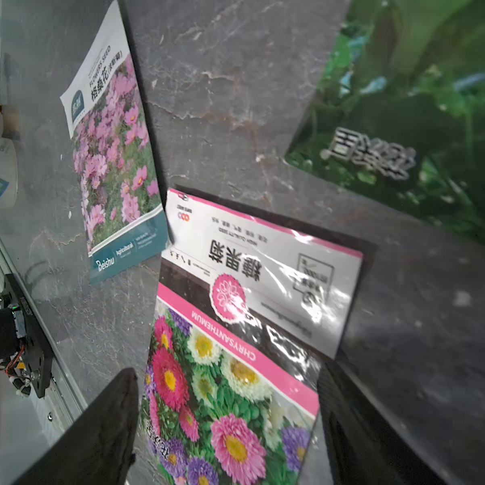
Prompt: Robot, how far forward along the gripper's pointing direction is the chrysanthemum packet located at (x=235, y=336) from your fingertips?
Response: 4.1 cm

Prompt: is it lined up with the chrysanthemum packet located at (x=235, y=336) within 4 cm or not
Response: yes

